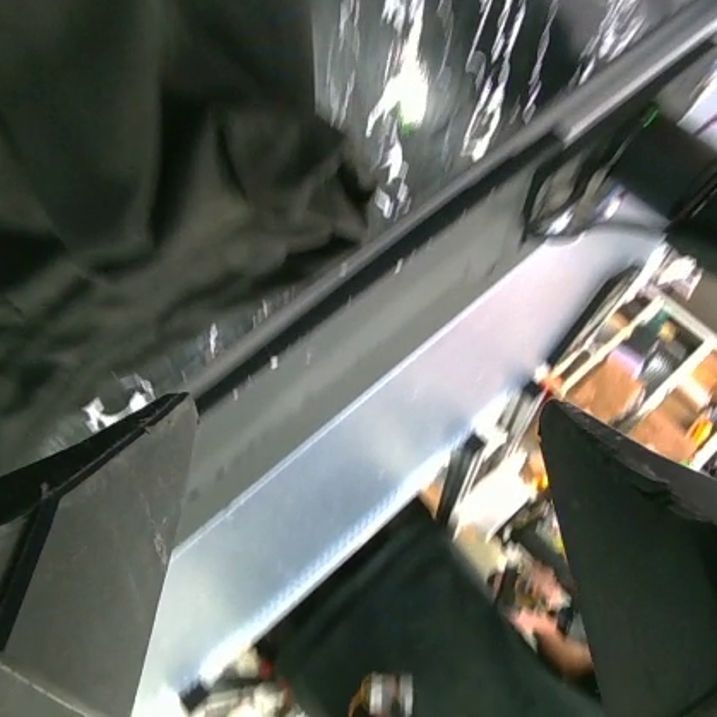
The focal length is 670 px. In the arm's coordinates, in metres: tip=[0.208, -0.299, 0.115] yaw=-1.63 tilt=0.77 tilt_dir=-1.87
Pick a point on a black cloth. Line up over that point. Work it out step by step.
Black cloth: pixel (84, 159)
Going straight down, the gripper lands at: (202, 230)
Error right in the picture ≈ -0.016 m
Error up in the picture ≈ 0.027 m
Picture right, in the arm's axes = (cos(yaw), sin(yaw)) = (cos(-1.63), sin(-1.63)) = (-0.059, -0.998)
Picture up, in the arm's axes = (-sin(yaw), cos(yaw)) = (0.998, -0.059)
Move = error right × picture right + error up × picture up = -0.016 × (-0.059, -0.998) + 0.027 × (0.998, -0.059) = (0.028, 0.014) m
New position = tip + move = (0.208, -0.299) + (0.028, 0.014) = (0.236, -0.285) m
Length of the move = √(0.028² + 0.014²) = 0.031 m
Lined up before moving (within 0.02 m)? 0.031 ≥ 0.02, so no
